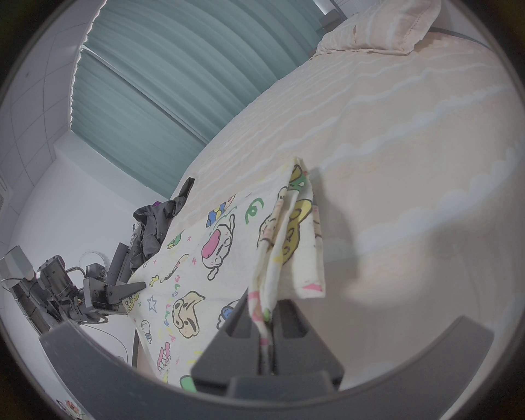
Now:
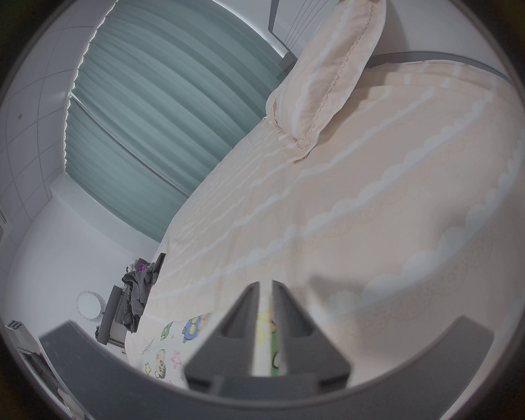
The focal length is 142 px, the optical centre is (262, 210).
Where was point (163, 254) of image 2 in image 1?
[192, 179]
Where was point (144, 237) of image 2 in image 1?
[154, 193]
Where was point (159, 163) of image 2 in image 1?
[178, 108]
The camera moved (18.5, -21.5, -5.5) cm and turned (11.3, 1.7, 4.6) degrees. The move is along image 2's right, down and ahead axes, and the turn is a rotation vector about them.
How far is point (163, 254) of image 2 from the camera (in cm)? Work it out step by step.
Same point in image 1: (192, 179)
Lens distortion: too large to triangulate
Depth ≈ 61.1 cm
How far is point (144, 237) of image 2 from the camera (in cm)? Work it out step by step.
Same point in image 1: (154, 193)
Lens distortion: too large to triangulate
Depth ≈ 217.0 cm
